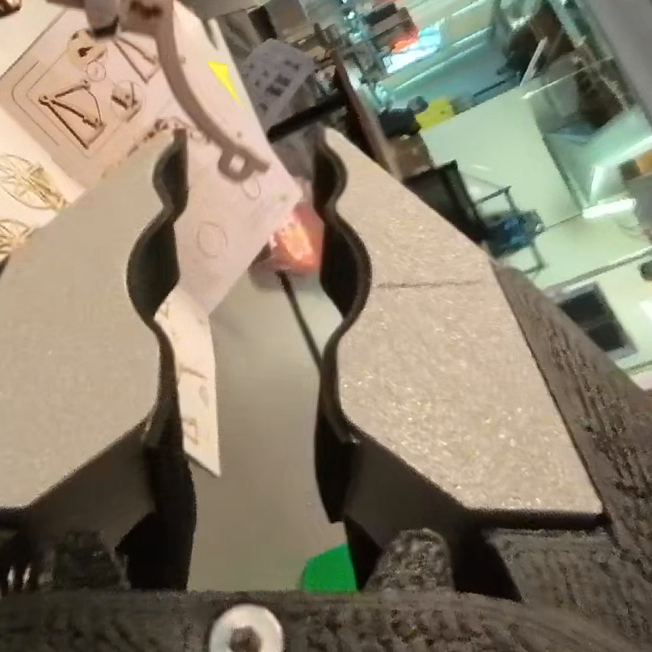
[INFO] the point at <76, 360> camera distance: 3 inches
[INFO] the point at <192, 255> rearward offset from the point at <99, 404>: 10 inches
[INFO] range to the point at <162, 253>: 4 inches
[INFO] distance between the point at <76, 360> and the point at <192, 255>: 10 inches
